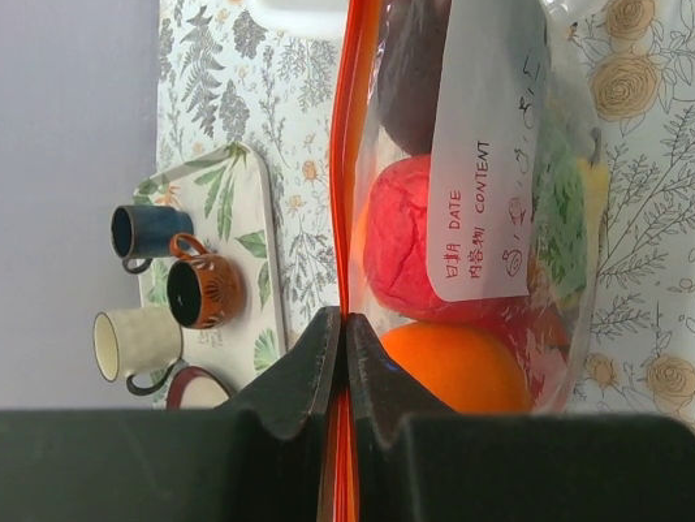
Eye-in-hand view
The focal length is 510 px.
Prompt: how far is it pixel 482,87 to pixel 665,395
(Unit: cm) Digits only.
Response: 23.8

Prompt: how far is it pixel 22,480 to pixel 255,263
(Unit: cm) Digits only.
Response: 52.8

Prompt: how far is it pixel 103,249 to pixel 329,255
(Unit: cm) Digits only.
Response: 38.8

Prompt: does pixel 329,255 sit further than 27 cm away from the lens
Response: Yes

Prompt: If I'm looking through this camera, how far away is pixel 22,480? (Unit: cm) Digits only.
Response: 3.1

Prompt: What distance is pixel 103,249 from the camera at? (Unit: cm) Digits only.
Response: 70.1

